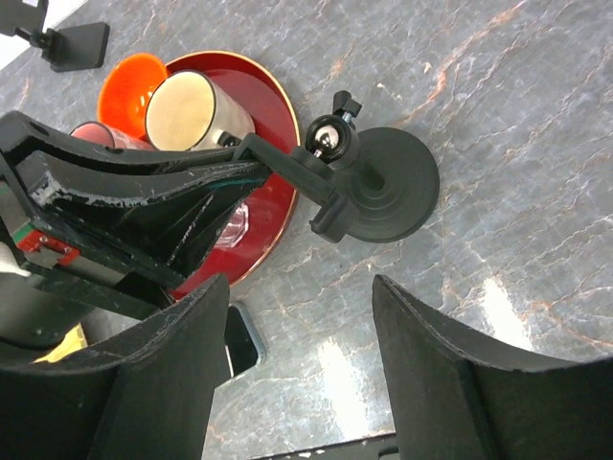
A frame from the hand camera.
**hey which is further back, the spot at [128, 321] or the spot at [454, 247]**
the spot at [128, 321]

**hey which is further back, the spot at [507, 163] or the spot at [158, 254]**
the spot at [507, 163]

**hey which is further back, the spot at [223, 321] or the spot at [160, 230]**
the spot at [160, 230]

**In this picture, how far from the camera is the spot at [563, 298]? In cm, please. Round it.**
30 cm

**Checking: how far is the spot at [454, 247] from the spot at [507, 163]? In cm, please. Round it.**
9 cm

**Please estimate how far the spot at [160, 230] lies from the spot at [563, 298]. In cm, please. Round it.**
31 cm

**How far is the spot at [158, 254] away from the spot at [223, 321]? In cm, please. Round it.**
7 cm

